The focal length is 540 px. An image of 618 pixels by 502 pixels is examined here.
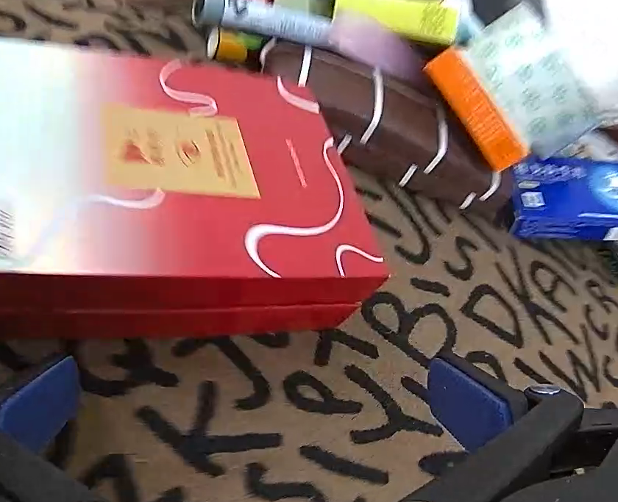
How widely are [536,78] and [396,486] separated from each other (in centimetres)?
22.6

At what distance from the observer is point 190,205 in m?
0.17

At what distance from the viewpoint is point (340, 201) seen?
205mm

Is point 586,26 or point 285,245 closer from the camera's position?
point 285,245

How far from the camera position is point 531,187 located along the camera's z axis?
0.32 metres

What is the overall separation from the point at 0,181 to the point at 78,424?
0.08 m

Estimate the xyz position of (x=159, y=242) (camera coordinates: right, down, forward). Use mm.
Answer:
(-44, -2, 157)

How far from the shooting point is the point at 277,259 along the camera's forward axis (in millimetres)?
175

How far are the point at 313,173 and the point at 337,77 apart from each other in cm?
8.5

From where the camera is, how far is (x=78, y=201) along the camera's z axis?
15.1 centimetres

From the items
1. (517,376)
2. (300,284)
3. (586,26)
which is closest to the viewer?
(300,284)

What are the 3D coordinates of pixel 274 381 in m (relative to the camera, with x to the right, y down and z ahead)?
(-0.012, 0.047, 0.195)

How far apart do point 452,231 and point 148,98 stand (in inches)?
7.10

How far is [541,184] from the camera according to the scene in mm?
322

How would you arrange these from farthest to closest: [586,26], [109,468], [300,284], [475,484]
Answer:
[586,26], [300,284], [109,468], [475,484]

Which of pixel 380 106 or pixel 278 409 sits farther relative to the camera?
pixel 380 106

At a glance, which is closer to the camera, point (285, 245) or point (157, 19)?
point (285, 245)

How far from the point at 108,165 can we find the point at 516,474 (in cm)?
14.4

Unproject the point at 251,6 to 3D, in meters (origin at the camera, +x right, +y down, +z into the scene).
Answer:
(-0.026, -0.118, 0.248)

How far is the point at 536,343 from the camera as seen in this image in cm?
27.3

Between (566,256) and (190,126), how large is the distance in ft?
0.87

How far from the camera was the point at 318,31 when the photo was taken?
0.27m

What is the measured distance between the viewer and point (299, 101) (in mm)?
230
